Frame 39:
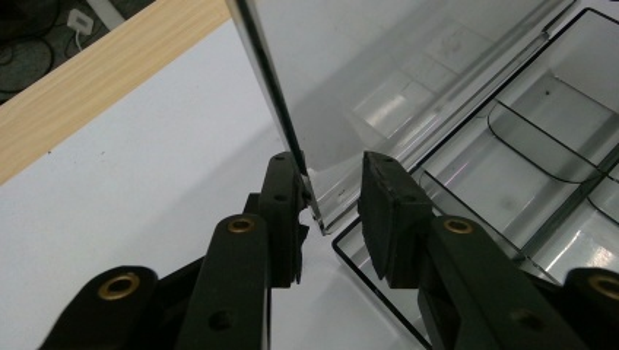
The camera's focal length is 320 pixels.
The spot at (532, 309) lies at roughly 5.0 centimetres from the camera.
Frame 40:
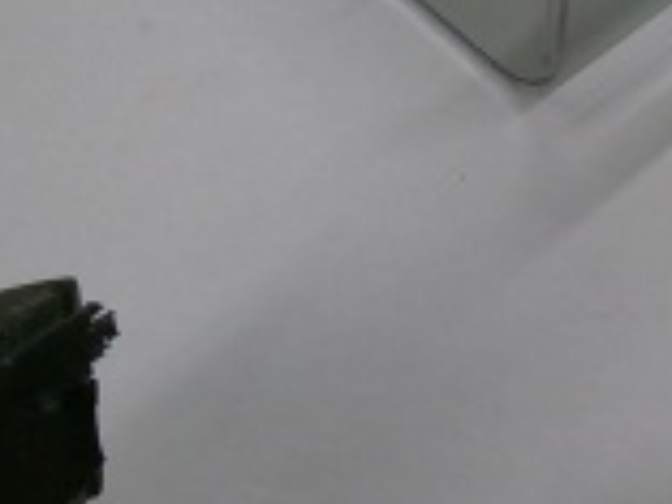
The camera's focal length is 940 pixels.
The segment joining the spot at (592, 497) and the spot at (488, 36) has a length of 9.9 centimetres.
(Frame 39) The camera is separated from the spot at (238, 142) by 20.6 centimetres.
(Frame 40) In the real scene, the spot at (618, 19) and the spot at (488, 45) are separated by 2.7 centimetres, point to point.
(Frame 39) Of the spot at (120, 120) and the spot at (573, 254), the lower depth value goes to the spot at (573, 254).
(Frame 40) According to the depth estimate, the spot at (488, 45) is 19.5 centimetres from the camera.
